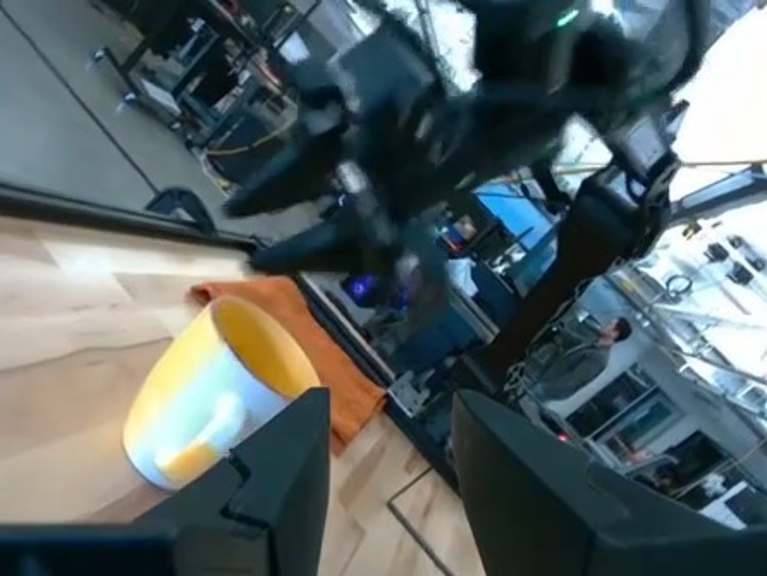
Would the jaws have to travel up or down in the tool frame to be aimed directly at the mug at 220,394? down
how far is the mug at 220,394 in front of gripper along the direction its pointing approximately 6.6 in
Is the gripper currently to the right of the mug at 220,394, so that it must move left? yep
